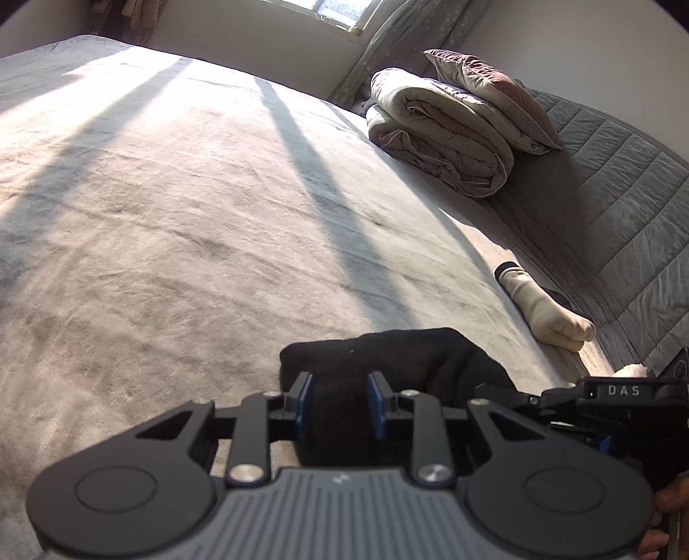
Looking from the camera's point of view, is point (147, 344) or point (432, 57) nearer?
point (147, 344)

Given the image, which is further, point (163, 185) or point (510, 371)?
point (510, 371)

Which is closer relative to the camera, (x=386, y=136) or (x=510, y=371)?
(x=510, y=371)

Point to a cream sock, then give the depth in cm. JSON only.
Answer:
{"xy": [543, 309], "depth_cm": 45.1}

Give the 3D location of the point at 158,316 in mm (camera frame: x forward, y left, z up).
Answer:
(185, 117, -8)

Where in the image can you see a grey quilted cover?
(612, 207)

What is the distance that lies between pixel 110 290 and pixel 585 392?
0.294m

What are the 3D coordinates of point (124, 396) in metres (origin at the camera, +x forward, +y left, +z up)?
(0.139, 0.115, -0.049)

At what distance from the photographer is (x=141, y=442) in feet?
0.204

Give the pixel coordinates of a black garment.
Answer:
[387, 357]

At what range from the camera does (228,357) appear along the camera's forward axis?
0.192m

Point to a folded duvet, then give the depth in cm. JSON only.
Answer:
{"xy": [439, 142], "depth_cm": 91.1}

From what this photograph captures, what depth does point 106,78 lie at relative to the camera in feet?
1.498

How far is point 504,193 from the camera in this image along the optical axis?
3.452 feet

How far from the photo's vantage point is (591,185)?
77.0cm

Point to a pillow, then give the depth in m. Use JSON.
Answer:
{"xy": [495, 91], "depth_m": 0.768}

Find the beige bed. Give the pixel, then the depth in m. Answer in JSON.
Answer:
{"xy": [172, 215], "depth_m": 0.258}

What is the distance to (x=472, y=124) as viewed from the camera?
2.842ft

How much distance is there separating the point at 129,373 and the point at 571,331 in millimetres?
606

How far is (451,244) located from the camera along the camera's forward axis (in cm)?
55.2

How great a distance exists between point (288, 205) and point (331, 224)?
0.188 feet

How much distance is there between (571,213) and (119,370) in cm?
114.3

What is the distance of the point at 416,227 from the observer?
1.719ft
